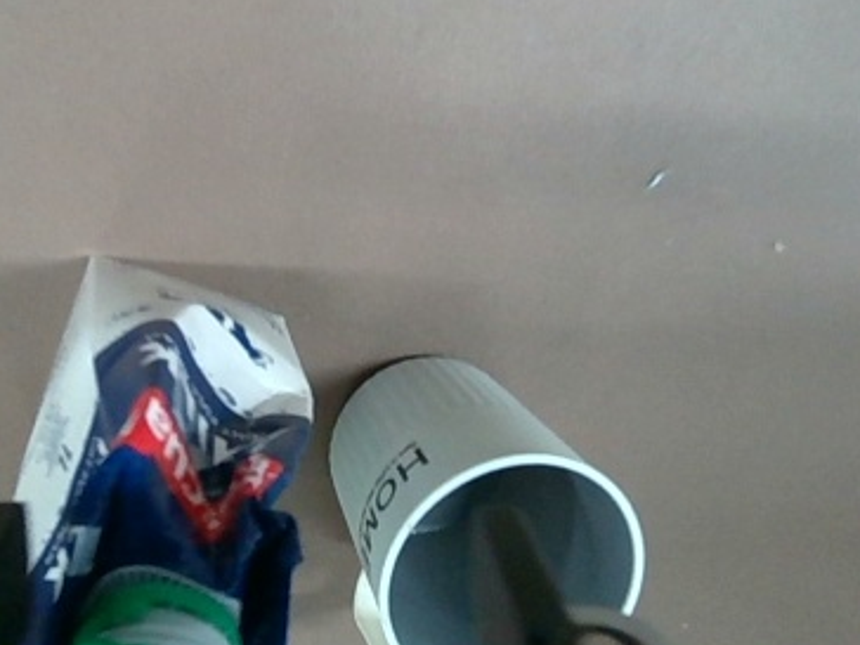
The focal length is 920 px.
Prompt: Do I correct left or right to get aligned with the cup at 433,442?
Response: It's right for the cup at 433,442.

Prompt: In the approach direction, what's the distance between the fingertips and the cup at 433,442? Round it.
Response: 13 cm or so.

